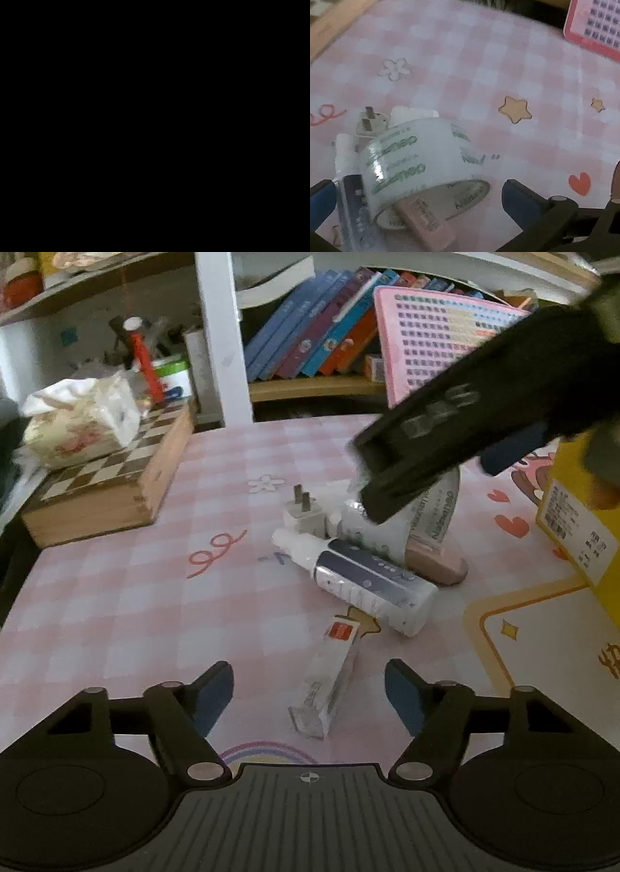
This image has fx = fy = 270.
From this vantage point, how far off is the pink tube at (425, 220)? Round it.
19 centimeters

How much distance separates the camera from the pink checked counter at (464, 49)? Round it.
34 centimeters

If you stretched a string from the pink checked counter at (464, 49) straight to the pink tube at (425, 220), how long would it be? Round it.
22 centimeters

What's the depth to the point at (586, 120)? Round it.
29 centimeters

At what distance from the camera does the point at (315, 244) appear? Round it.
6 centimeters

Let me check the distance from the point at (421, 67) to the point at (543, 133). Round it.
15 centimeters

